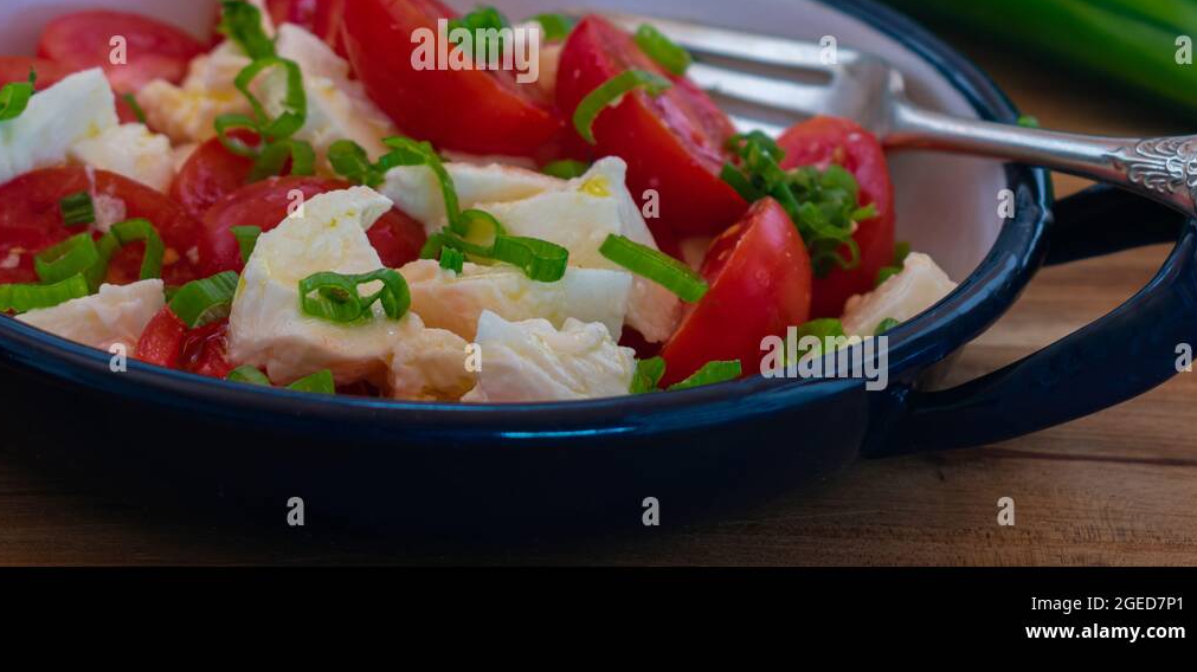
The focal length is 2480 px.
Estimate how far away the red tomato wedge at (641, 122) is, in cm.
37.5
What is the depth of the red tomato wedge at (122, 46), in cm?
40.8
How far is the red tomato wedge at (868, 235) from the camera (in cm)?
38.3
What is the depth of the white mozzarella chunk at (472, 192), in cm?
36.1
